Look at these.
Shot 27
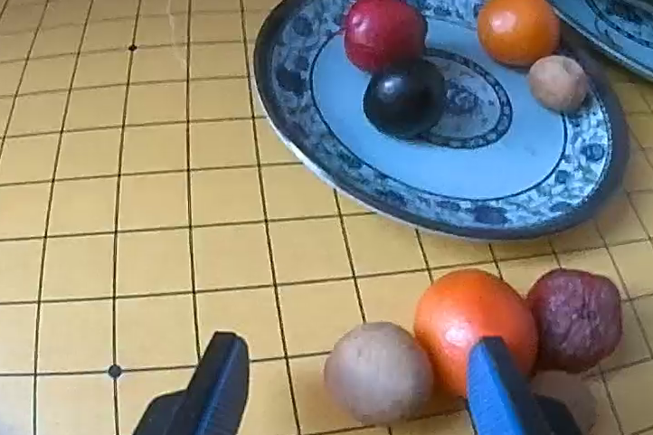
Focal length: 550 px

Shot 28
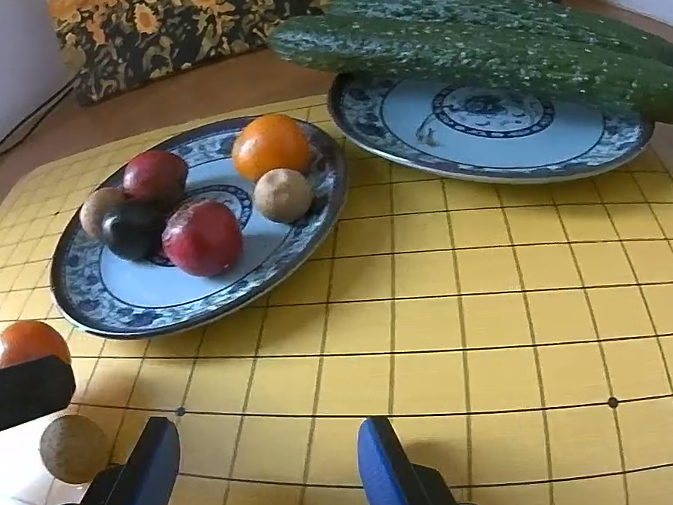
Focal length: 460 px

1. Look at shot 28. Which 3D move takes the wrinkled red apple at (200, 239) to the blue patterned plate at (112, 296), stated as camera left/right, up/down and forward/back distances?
Left by 0.045 meters, down by 0.021 meters, forward by 0.030 meters.
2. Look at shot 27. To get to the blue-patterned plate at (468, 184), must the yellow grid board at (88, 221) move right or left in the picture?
Right.
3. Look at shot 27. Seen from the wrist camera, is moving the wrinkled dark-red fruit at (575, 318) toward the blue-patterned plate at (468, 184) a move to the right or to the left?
Left.
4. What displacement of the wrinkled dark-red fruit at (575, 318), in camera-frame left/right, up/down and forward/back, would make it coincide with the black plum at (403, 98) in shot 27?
Left by 0.043 meters, up by 0.066 meters, forward by 0.042 meters.
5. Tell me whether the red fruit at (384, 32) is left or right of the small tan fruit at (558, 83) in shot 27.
Left.
